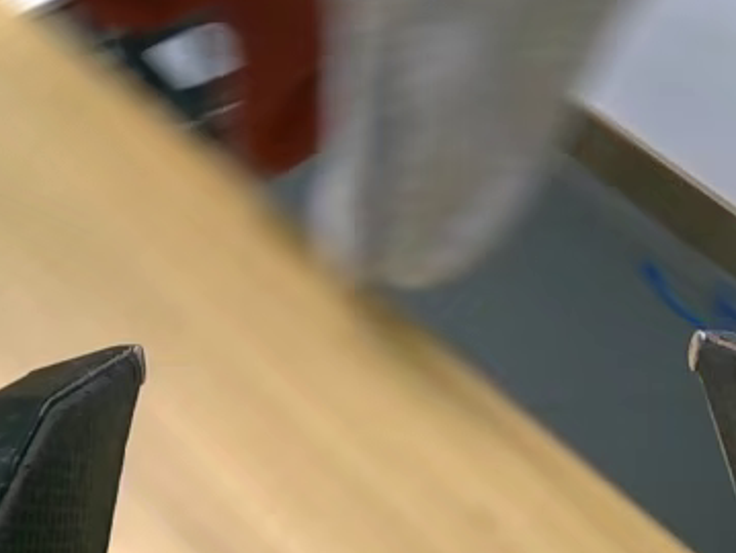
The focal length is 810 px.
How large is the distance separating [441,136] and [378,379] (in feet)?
0.34

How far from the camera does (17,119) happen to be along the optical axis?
14.14 inches

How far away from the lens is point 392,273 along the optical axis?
284mm

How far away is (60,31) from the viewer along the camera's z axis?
39.0 centimetres

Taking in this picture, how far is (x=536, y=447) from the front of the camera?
0.957ft

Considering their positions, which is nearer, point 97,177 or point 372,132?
point 372,132

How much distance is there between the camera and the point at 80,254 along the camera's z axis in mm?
324

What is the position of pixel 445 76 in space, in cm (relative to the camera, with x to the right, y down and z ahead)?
(2.1, -5.5, 22.2)

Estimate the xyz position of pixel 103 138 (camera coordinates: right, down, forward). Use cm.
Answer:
(-12.0, -6.3, 35.8)

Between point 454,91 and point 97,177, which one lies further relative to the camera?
point 97,177

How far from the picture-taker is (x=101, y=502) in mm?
89

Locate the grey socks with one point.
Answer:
(478,17)

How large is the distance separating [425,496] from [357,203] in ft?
0.35

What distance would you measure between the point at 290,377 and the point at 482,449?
76 millimetres

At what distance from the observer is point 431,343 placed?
31.4cm

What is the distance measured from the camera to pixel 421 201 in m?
0.26

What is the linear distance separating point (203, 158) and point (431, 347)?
13.4 centimetres
